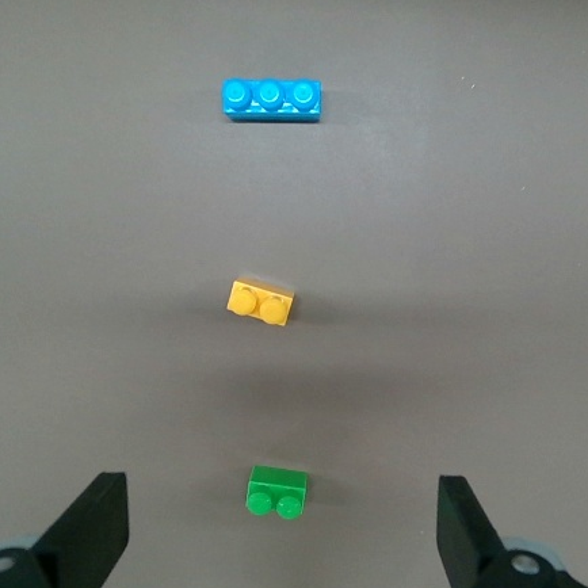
What is the remaining forward travel for the fingers to reach the yellow block? A rough figure will do. -> 373 millimeters
From the wrist cam's point of view, where is the yellow block relative to the gripper's aim, horizontally and vertically? A rough figure will do. -> 48 millimeters to the left and 16 millimeters up
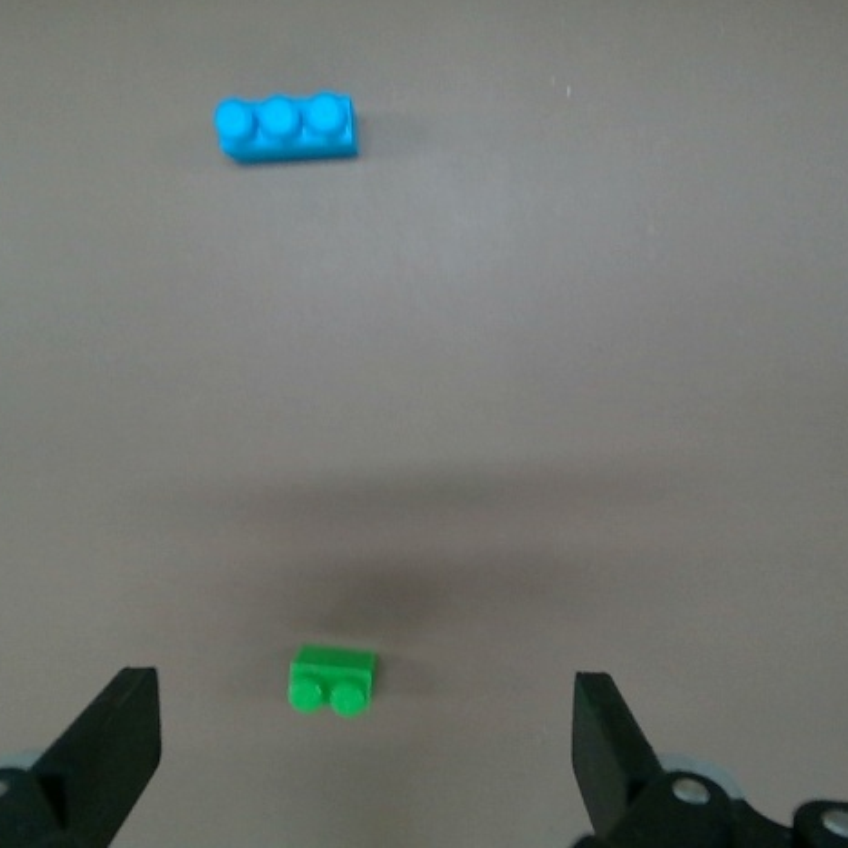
What is the remaining forward travel for the fingers to reach the block seen at (281, 127)? A rough figure will do. -> 338 millimeters
From the wrist cam's point of view, where is the block seen at (281, 127) relative to the gripper's aim, horizontally and vertically? A rough figure will do. -> 81 millimeters to the left and 235 millimeters up
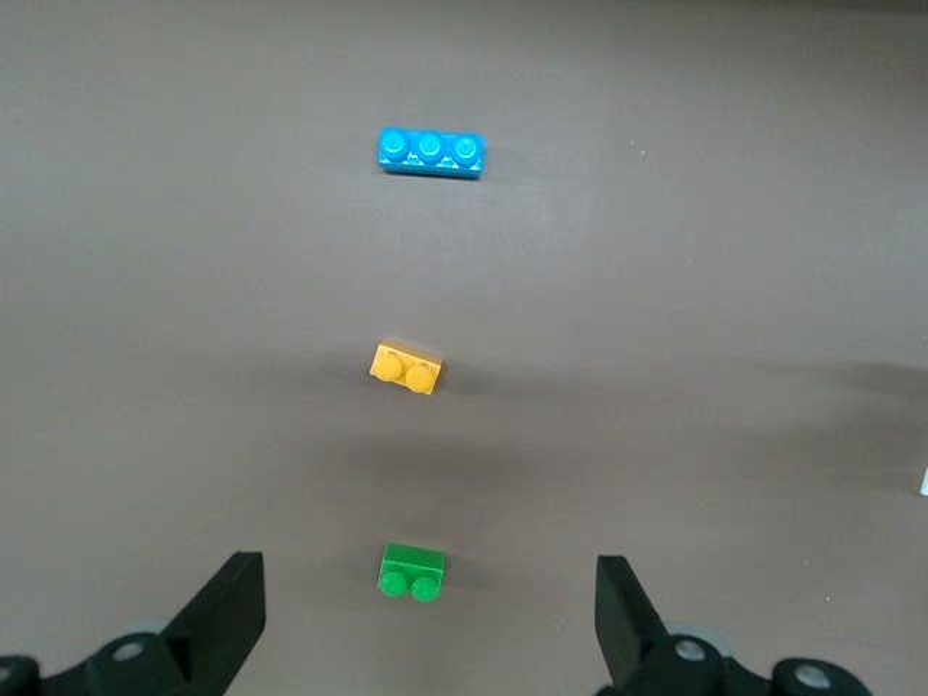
What is the remaining forward travel for the fingers to reach the yellow block? A rough figure will do. -> 367 millimeters
From the wrist cam's point of view, where is the yellow block relative to the gripper's aim, horizontally and vertically? A rough figure will do. -> 54 millimeters to the left and 19 millimeters up
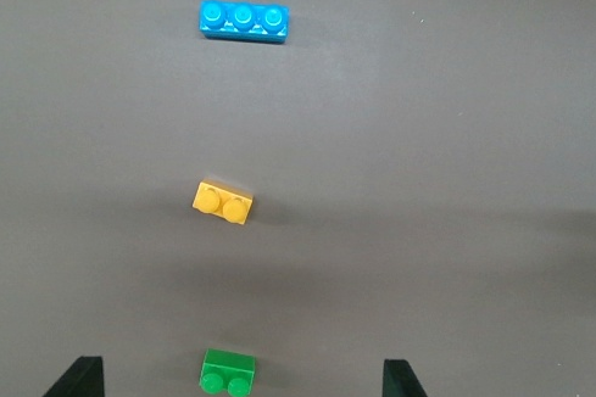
What is the remaining forward travel for the fingers to reach the yellow block? A rough figure will do. -> 364 millimeters
From the wrist cam's point of view, where is the yellow block relative to the gripper's aim, horizontally and vertically? A rough figure will do. -> 44 millimeters to the left and 17 millimeters up
